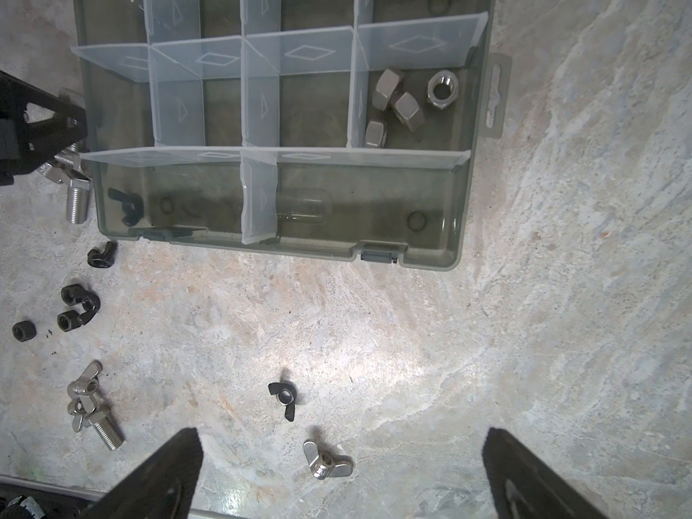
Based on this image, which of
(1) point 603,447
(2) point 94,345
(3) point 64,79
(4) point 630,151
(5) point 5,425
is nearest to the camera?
(4) point 630,151

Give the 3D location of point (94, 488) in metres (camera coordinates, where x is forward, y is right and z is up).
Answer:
(0.372, -0.347, -0.295)

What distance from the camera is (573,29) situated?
20.5 cm

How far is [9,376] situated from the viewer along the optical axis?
38.0 cm

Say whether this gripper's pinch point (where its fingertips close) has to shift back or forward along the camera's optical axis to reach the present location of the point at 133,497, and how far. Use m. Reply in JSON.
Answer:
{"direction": "back", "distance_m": 0.029}

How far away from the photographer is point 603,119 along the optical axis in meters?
0.206

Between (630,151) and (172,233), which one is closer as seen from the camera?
(630,151)

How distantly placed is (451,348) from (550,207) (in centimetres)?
12.6

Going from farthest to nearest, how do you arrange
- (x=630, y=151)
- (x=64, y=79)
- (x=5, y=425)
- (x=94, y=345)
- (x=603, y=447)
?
(x=5, y=425), (x=94, y=345), (x=64, y=79), (x=603, y=447), (x=630, y=151)

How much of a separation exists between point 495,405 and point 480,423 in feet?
0.069

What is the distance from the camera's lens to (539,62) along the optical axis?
0.690ft

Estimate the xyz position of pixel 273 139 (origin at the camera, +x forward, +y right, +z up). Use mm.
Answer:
(241, -60, 89)

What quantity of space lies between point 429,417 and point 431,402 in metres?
0.015

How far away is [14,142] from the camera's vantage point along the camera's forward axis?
21.9 centimetres

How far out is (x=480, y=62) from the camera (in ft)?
0.590

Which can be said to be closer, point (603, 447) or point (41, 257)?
point (603, 447)

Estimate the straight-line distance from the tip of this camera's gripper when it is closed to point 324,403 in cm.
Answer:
20.5

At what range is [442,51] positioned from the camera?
0.200m

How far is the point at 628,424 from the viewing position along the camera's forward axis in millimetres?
223

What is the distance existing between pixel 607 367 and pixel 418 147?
215 mm

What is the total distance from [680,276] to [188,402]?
44.7 cm

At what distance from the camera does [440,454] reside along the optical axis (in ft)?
0.851

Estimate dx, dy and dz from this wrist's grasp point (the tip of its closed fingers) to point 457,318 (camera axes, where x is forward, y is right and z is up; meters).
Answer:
(0.152, 0.096, 0.009)

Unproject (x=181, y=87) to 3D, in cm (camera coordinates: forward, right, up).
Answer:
(23.8, -13.2, 12.8)

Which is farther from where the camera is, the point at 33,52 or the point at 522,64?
the point at 33,52

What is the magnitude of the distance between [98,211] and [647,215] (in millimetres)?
421

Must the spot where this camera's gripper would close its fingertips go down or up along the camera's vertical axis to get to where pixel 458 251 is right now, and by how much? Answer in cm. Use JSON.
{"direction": "up", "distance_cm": 6.1}
